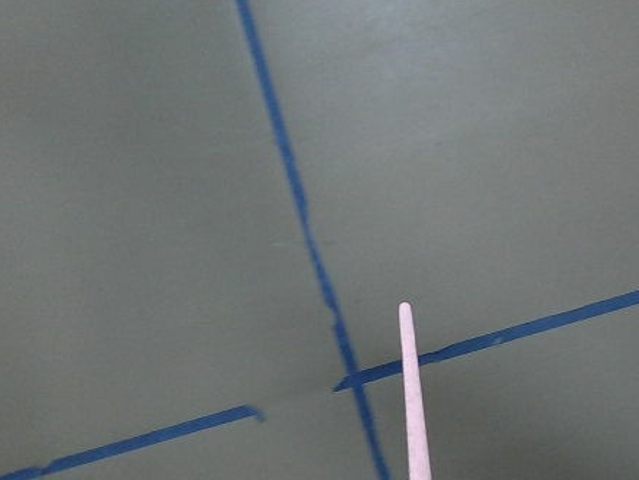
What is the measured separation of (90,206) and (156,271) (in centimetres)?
7.6

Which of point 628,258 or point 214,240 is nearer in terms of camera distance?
point 628,258

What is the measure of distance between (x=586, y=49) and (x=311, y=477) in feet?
1.269

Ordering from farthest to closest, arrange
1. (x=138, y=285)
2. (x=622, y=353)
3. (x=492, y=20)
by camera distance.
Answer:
(x=138, y=285) > (x=492, y=20) > (x=622, y=353)

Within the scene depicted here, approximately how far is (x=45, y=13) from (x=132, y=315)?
0.255 meters

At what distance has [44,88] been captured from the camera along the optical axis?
0.567 meters

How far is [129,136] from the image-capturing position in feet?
1.811

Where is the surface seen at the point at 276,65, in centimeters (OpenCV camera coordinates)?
(-3.3, -13.6, 53.6)

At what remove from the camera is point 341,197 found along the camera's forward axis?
52.0 cm

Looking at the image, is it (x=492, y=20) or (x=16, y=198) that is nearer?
(x=492, y=20)

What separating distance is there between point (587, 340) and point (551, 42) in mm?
226

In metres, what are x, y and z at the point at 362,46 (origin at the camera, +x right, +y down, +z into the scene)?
(0.033, -0.149, 0.525)

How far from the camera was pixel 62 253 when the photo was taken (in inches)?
21.85

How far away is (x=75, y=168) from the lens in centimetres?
55.8

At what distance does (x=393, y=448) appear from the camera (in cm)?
50.0

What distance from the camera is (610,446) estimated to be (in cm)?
47.3

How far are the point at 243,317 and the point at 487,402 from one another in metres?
0.199

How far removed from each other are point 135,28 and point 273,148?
14.9cm

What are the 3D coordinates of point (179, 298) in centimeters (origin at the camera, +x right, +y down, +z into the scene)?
(-10.9, 4.7, 53.6)

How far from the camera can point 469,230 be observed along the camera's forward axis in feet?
1.646

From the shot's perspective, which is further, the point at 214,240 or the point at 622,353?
the point at 214,240

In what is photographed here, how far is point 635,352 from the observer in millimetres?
475

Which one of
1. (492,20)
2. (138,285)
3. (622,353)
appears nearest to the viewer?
(622,353)
